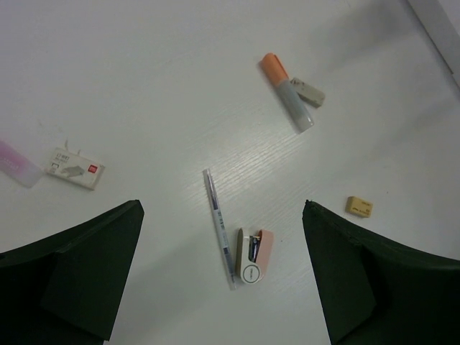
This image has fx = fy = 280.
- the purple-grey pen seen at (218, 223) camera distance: 13.9 in
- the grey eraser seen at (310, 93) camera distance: 15.8 in
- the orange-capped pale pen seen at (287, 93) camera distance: 15.3 in
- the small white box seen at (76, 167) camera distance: 12.4 in
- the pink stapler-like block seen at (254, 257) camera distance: 13.4 in
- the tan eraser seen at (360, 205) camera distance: 15.5 in
